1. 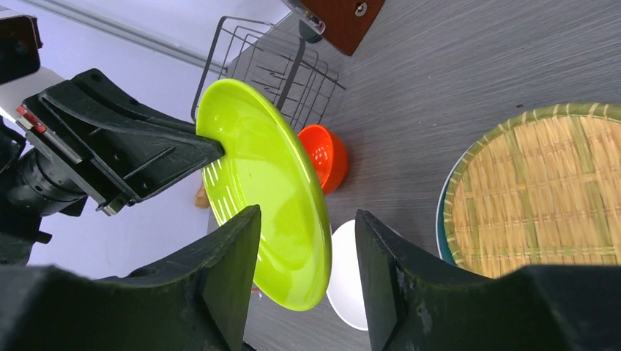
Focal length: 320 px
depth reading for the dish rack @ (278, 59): 71.6 centimetres
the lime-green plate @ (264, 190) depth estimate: 22.6 centimetres
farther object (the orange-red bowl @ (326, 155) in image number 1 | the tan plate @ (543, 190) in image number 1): The orange-red bowl
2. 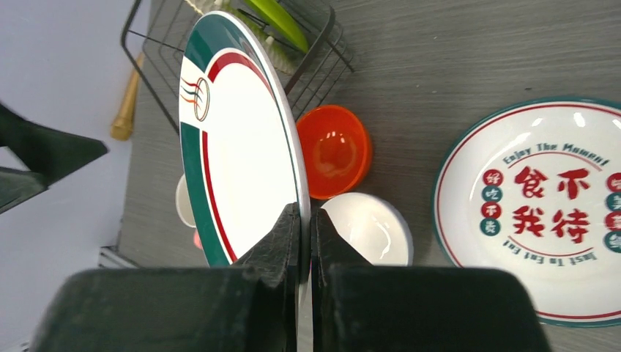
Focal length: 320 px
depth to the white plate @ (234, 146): 22.9 centimetres
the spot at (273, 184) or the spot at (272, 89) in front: The spot at (272, 89)
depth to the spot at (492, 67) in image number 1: 33.4 centimetres
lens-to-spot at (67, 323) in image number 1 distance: 3.5 centimetres
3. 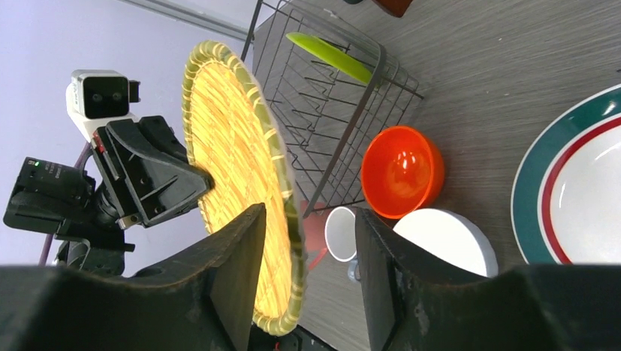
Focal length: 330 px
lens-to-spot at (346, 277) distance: 52.5 centimetres
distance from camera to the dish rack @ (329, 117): 59.9 centimetres
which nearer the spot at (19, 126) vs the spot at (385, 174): The spot at (385, 174)
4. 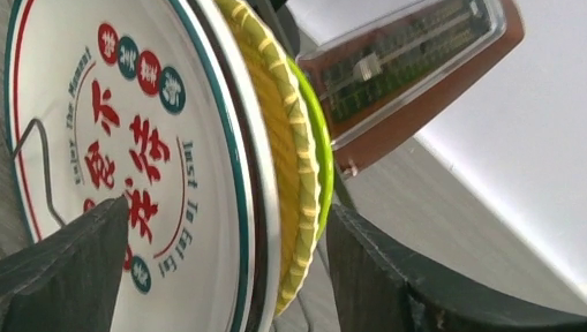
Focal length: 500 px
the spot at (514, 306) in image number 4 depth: 7.9 centimetres
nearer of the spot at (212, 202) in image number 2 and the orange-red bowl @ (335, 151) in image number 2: The spot at (212, 202) in image number 2
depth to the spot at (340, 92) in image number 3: 57.8 centimetres
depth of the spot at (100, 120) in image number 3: 30.9 centimetres
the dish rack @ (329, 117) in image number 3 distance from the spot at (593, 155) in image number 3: 39.9 centimetres
